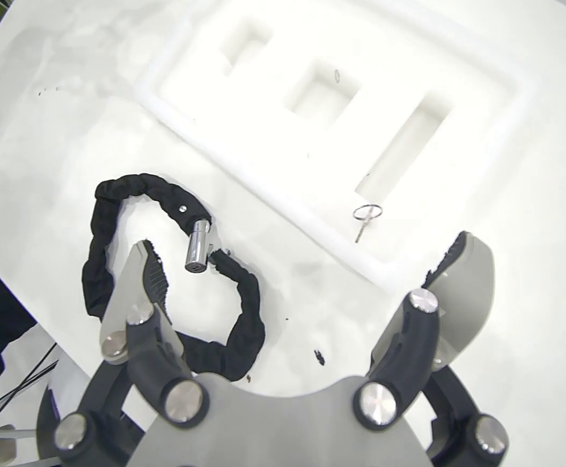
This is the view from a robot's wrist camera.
[INFO] measured depth of the lock seen at (x=249, y=297): 23.3 centimeters.
[INFO] camera depth of the key seen at (x=365, y=218): 20.2 centimeters.
[INFO] the spot at pixel (x=332, y=84) camera depth: 21.7 centimeters.
